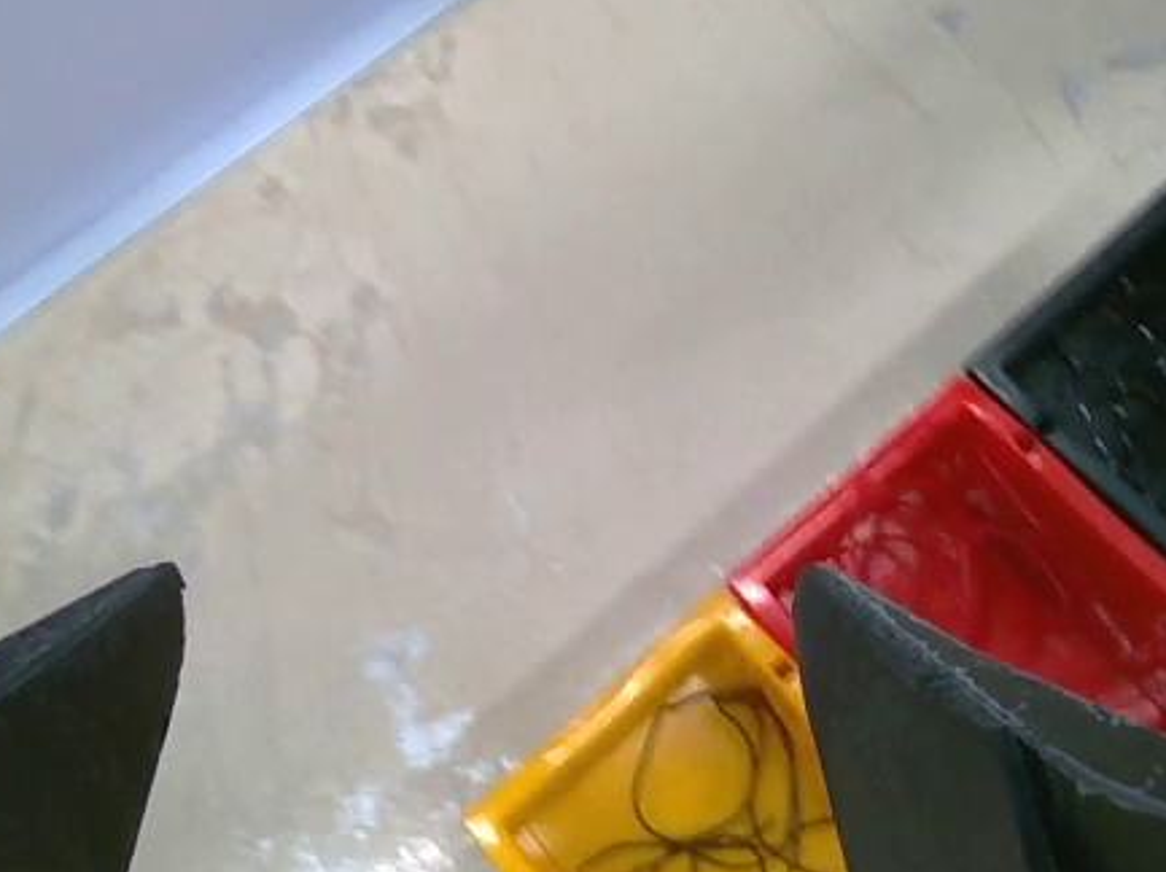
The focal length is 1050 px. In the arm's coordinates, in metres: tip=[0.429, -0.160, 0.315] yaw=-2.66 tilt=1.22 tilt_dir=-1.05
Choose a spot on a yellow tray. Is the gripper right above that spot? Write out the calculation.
Yellow tray: pixel (564, 819)
Spot straight below the gripper: (574, 725)
Error right in the image ≈ -0.009 m
Error up in the image ≈ -0.029 m
Image right, in the arm's axes = (cos(yaw), sin(yaw)) = (cos(-2.66), sin(-2.66)) = (-0.886, -0.463)
Image up, in the arm's axes = (-sin(yaw), cos(yaw)) = (0.463, -0.886)
Move = error right × image right + error up × image up = -0.009 × (-0.886, -0.463) + (-0.029) × (0.463, -0.886) = (-0.005, 0.030) m
Target = tip + move = (0.429, -0.160) + (-0.005, 0.030) = (0.424, -0.130) m
Distance to move = √((-0.005)² + 0.030²) = 0.030 m
Lined up (within 0.02 m)? 0.030 ≥ 0.02, so no
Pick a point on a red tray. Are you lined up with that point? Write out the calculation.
Red tray: pixel (965, 523)
Spot straight below the gripper: (574, 725)
Error right in the image ≈ 0.156 m
Error up in the image ≈ 0.082 m
Image right, in the arm's axes = (cos(yaw), sin(yaw)) = (cos(-2.66), sin(-2.66)) = (-0.886, -0.463)
Image up, in the arm's axes = (-sin(yaw), cos(yaw)) = (0.463, -0.886)
Move = error right × image right + error up × image up = 0.156 × (-0.886, -0.463) + 0.082 × (0.463, -0.886) = (-0.100, -0.145) m
Target = tip + move = (0.429, -0.160) + (-0.100, -0.145) = (0.329, -0.305) m
Distance to move = √((-0.100)² + (-0.145)²) = 0.176 m
Lined up (within 0.02 m)? 0.176 ≥ 0.02, so no
